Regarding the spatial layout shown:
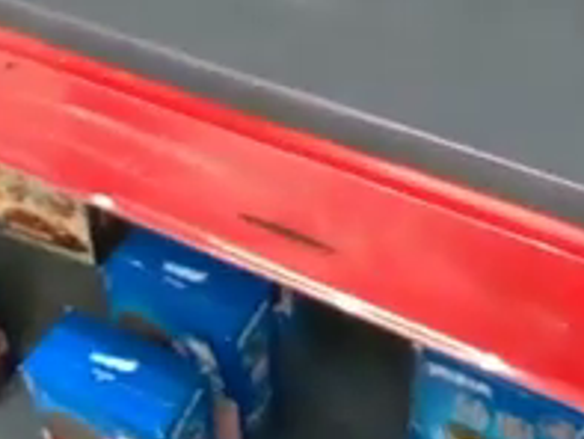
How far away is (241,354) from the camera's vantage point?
557 millimetres

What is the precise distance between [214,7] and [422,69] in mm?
62

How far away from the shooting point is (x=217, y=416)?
1.954ft

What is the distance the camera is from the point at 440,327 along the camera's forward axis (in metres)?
0.246

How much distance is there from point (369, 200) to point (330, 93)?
3.0 centimetres

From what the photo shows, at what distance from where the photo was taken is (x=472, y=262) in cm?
23.6

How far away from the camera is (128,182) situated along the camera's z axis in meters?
0.275

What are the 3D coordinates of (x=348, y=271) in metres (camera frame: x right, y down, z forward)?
(0.014, 0.013, 0.253)

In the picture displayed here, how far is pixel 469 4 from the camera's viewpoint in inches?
10.67

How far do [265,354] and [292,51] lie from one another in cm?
35.5

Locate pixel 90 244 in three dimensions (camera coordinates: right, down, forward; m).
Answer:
(-0.158, 0.020, 0.741)

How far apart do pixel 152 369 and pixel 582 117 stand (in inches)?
13.10

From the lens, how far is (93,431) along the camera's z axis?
1.734 feet

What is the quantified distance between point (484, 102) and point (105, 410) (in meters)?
0.325

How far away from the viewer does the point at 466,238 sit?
0.234 meters

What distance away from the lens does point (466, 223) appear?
0.764 ft

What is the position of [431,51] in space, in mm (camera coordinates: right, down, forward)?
(35, -44, 259)
